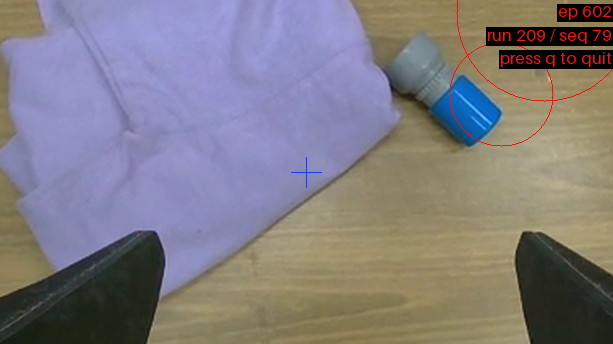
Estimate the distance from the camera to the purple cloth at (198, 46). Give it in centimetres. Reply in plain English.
Seen from the camera, the purple cloth at (198, 46) lies at a depth of 32.4 centimeters.
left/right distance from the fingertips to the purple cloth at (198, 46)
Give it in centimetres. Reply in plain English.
The left/right gap between the gripper fingers and the purple cloth at (198, 46) measures 7.8 centimeters left.
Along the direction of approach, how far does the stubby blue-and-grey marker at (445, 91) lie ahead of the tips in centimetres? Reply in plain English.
The fingertips would draw level with the stubby blue-and-grey marker at (445, 91) after a forward move of 16.6 centimeters.
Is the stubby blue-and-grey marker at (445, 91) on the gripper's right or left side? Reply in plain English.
To reach the stubby blue-and-grey marker at (445, 91), the hand has to go right.
